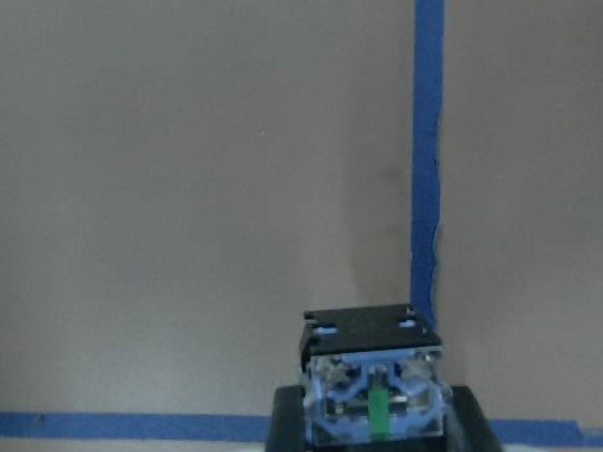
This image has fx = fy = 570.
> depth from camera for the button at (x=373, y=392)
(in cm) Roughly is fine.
About 14 cm from the camera.
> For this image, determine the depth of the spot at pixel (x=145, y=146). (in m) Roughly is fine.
The camera is 0.20 m from the spot at pixel (x=145, y=146).
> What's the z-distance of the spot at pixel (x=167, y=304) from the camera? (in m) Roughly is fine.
About 0.21 m.
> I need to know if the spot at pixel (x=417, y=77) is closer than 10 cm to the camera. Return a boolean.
False
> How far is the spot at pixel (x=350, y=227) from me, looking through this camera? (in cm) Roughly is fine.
It's 20 cm away.
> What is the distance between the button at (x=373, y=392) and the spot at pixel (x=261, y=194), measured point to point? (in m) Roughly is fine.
I'd say 0.08 m.
